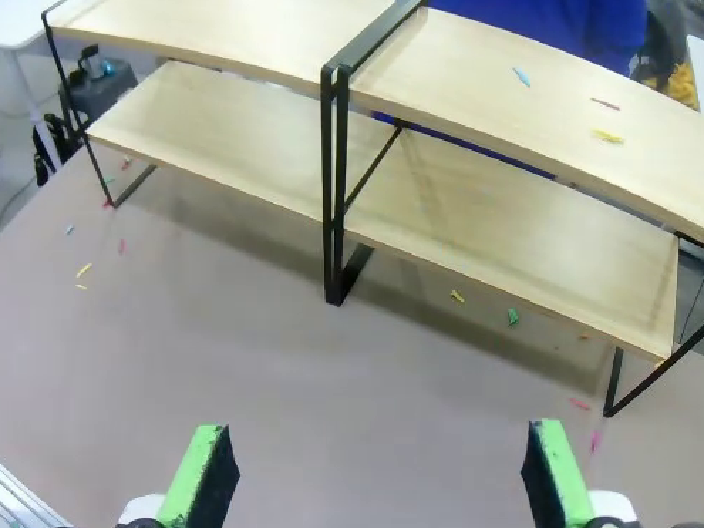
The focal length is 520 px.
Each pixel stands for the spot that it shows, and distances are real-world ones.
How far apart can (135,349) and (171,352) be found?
2.06 inches

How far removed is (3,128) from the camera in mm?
2287

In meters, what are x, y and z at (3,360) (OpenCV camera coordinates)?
(-0.508, 0.132, 0.620)

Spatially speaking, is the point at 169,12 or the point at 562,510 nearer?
the point at 562,510

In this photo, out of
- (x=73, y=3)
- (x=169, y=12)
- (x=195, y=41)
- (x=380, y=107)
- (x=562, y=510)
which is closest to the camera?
(x=562, y=510)

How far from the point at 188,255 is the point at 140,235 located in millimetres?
96

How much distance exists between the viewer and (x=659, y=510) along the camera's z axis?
527mm

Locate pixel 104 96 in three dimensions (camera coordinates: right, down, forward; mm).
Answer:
(-981, -674, 1813)

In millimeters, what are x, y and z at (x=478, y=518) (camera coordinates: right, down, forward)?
(145, 293, 532)

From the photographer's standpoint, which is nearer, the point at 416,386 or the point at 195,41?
the point at 195,41

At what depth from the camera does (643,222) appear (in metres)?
0.599

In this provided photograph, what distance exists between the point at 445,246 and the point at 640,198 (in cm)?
23.2

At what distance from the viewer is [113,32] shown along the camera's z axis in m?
0.498

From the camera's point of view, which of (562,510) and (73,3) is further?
(73,3)

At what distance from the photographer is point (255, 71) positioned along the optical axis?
1.464 ft

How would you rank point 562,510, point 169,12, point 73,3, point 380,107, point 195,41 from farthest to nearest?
point 73,3 > point 169,12 > point 195,41 > point 380,107 > point 562,510

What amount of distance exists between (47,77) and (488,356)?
9.625ft

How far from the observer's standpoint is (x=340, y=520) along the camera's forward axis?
1.739 feet

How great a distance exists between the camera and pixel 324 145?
0.469 m

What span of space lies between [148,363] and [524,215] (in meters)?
0.510

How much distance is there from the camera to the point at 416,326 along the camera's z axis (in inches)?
26.78

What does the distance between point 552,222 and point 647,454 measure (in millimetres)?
339

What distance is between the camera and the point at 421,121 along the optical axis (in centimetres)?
41.3
